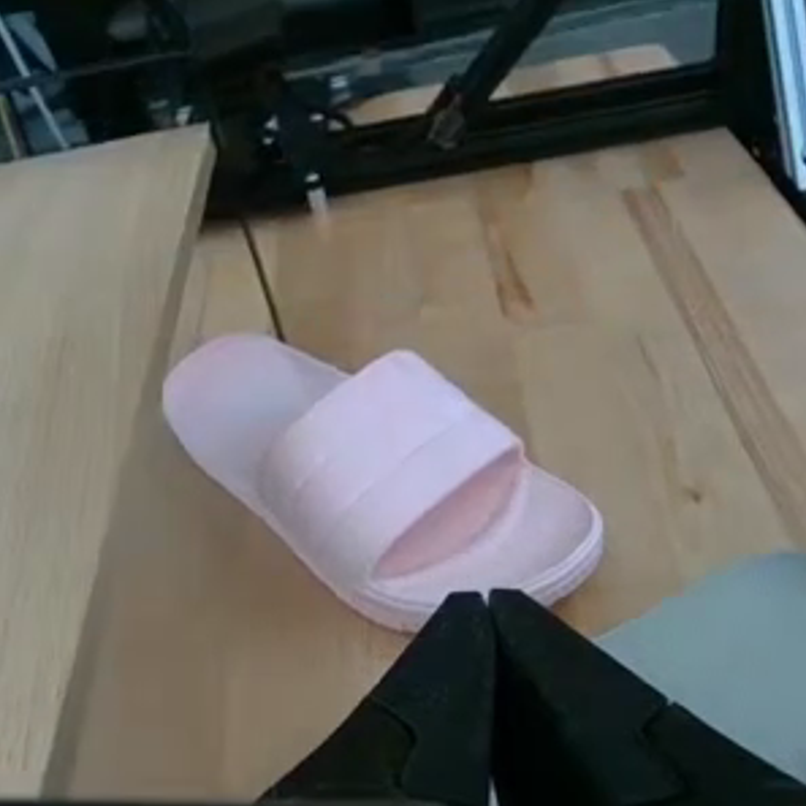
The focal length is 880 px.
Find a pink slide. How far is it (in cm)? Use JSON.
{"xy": [389, 478], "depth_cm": 35.8}
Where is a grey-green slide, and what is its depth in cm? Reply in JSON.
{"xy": [780, 649], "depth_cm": 30.4}
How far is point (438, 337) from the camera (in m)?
0.514
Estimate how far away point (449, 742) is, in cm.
6.8
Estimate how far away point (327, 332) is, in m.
0.535
